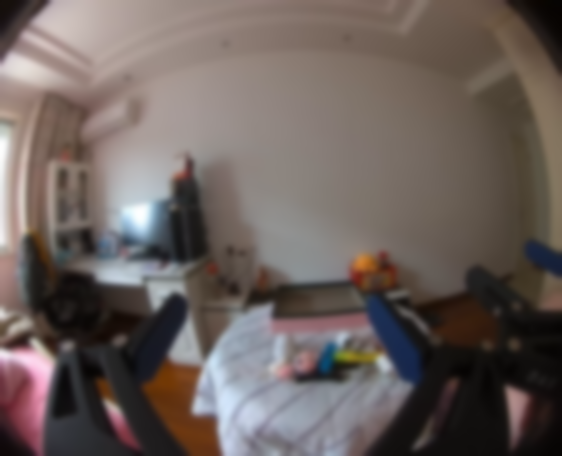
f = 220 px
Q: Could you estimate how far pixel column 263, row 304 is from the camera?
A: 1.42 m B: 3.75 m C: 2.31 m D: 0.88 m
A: A: 1.42 m
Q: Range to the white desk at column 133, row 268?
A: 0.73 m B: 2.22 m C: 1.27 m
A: C: 1.27 m
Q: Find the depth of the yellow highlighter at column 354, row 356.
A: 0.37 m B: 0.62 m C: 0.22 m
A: A: 0.37 m
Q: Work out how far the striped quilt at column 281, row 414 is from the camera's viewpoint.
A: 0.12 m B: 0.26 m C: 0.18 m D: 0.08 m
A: B: 0.26 m
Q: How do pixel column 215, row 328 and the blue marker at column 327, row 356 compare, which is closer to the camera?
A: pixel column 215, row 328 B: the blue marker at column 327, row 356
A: B: the blue marker at column 327, row 356
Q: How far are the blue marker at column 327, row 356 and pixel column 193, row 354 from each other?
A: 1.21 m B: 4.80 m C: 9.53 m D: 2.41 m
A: A: 1.21 m
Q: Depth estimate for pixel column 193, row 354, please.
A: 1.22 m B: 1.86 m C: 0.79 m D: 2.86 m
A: A: 1.22 m
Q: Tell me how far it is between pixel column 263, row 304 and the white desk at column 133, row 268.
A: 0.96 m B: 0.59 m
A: A: 0.96 m
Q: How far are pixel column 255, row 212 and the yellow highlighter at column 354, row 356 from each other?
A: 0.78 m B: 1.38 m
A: B: 1.38 m
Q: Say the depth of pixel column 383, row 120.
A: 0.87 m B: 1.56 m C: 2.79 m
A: B: 1.56 m
